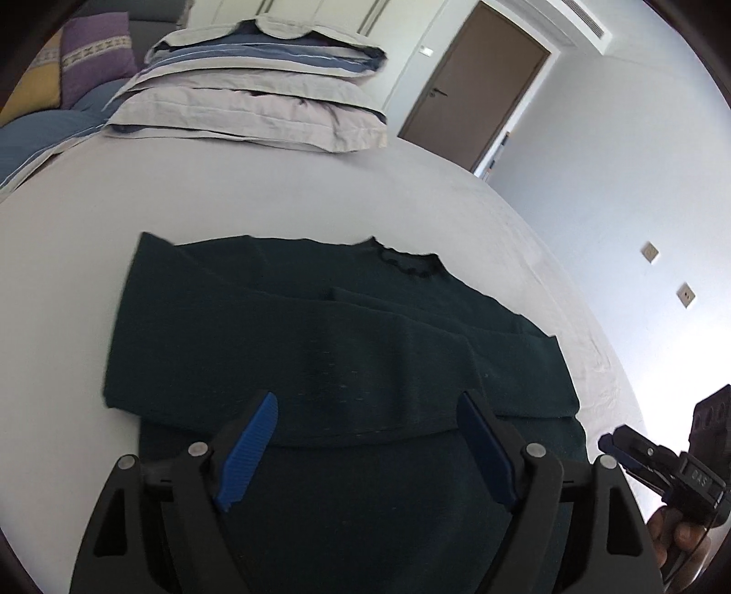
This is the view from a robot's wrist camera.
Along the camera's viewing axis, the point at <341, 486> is 16 centimeters out.
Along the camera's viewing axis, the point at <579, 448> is 27 centimeters out.
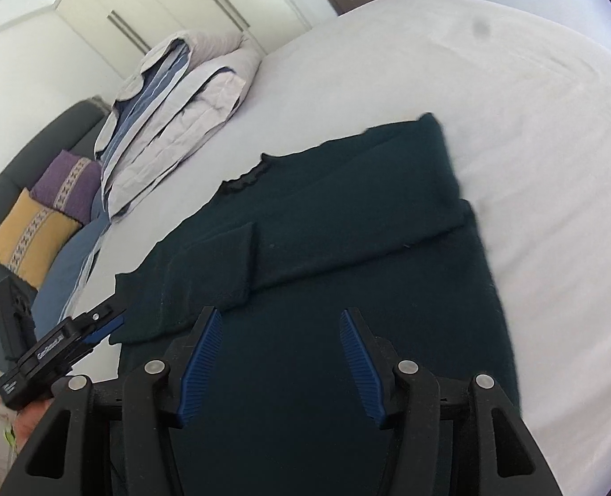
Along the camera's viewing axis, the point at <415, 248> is 23 centimeters out.
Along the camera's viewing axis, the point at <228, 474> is 18 centimeters out.
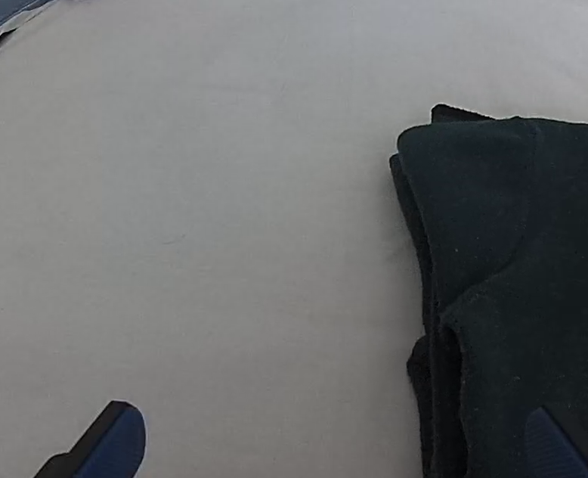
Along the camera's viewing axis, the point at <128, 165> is 34 centimeters out.
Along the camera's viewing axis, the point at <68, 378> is 22 centimeters out.
